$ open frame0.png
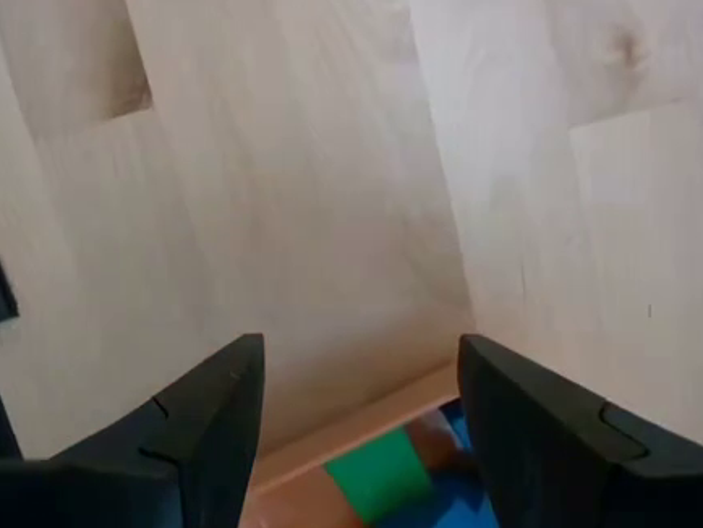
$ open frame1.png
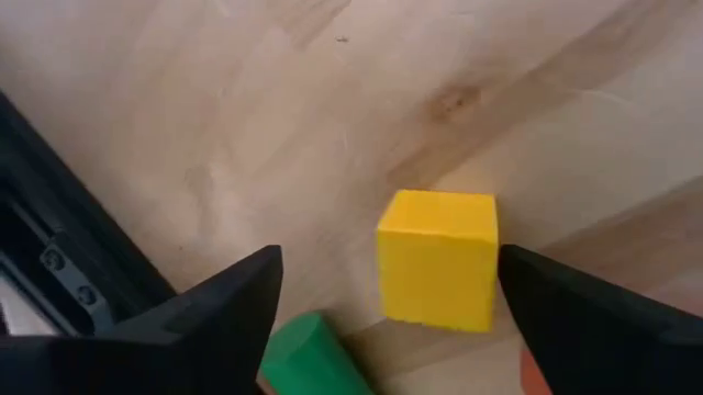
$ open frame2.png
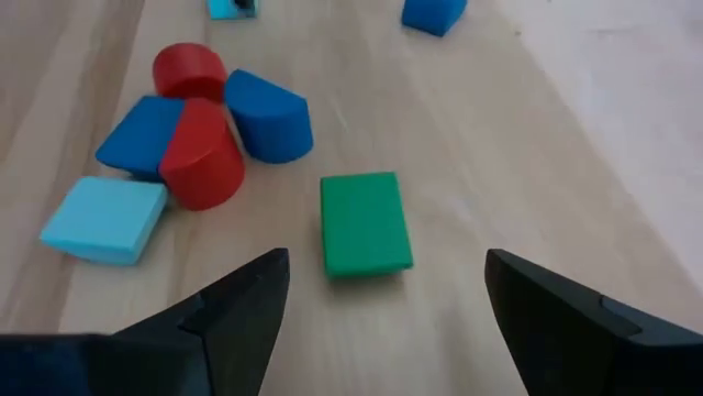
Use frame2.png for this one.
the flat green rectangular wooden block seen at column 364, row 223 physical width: 2.9 centimeters
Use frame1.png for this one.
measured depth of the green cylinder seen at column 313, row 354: 12.8 centimeters
